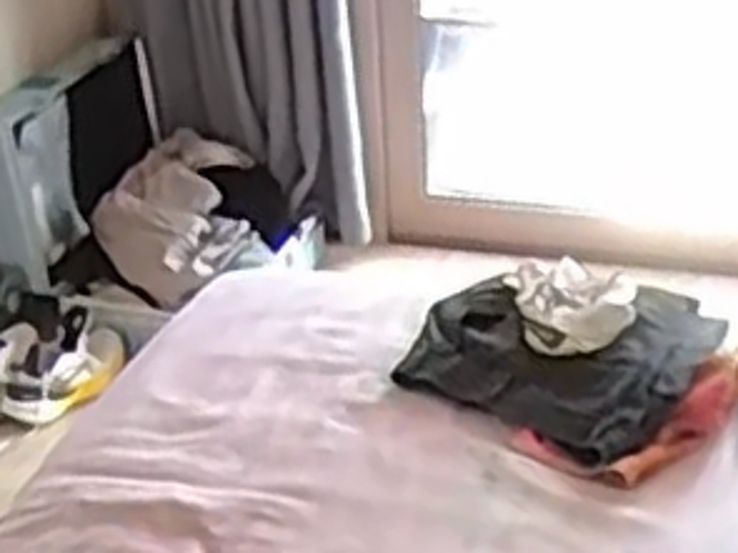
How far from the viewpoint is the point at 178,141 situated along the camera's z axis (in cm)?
285.0

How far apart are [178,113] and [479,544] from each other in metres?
1.531

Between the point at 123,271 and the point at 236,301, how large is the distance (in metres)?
0.709

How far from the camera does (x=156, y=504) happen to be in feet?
5.112

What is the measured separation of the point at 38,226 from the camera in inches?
102.69

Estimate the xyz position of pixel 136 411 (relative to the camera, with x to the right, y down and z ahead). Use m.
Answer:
(-0.273, 0.159, 1.696)

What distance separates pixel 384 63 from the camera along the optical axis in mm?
2741

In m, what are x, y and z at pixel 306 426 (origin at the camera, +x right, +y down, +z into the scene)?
(-0.074, 0.177, 1.708)

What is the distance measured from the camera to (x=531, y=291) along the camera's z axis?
70.10 inches

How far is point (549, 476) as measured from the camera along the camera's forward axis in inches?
62.16

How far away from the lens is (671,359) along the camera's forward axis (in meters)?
1.678

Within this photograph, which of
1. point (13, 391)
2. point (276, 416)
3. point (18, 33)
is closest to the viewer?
point (276, 416)

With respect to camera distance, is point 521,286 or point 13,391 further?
point 13,391

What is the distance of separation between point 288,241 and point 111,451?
1123 mm

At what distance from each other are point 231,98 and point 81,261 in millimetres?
432

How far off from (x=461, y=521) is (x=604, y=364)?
28.4 centimetres

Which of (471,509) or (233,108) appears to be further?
(233,108)

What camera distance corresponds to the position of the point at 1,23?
2.611 m

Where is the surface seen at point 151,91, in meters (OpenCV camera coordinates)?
(-0.419, -0.357, 2.786)

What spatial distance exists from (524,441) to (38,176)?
128.3 cm

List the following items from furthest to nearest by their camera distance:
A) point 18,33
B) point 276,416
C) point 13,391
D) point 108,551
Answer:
point 18,33 > point 13,391 > point 276,416 > point 108,551

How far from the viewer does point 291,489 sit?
1.587 m

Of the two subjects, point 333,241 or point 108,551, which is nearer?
point 108,551
